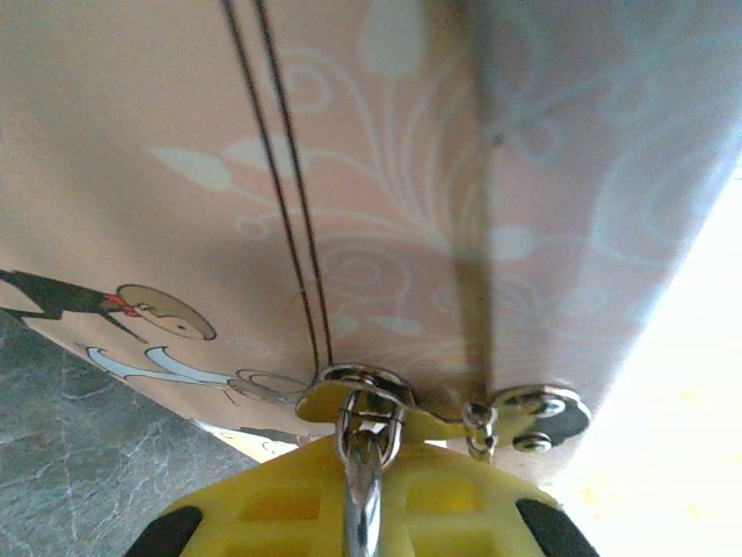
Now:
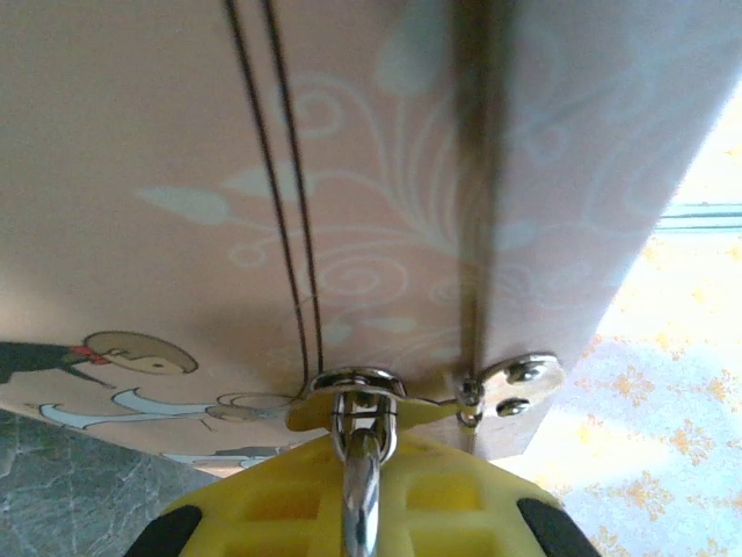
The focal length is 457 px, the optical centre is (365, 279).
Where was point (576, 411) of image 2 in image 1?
hidden
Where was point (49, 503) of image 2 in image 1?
[41, 493]
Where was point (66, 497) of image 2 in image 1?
[62, 484]
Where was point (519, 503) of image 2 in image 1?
on the gripper
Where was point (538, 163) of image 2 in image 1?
moved
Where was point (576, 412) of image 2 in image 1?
hidden
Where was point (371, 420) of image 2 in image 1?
moved
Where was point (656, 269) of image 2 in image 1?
hidden
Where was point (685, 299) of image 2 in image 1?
[710, 256]
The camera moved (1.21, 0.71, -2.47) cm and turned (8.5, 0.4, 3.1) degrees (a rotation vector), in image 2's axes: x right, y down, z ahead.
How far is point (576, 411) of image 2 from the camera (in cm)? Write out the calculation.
Match in image 1: hidden, so can't triangulate
Depth by eye ≈ 64.8 cm
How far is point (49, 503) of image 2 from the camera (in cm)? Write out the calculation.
Match in image 1: (41, 493)
Lens distortion: small
Without the rotation = (41, 493) rotated by (-8.5, -0.4, -3.1) degrees = (22, 604)
Shift in y = 604 − 503 = 101 px
Pixels from centre = 604 − 279 = 325 px
Depth = (focal length × move down − pixels from centre × move ahead) ÷ shift = (457 × 0.71 − 325 × (-2.47)) ÷ 101 = (324.47 − (-802.75)) ÷ 101 = 1127.22 ÷ 101 = 11.2 cm
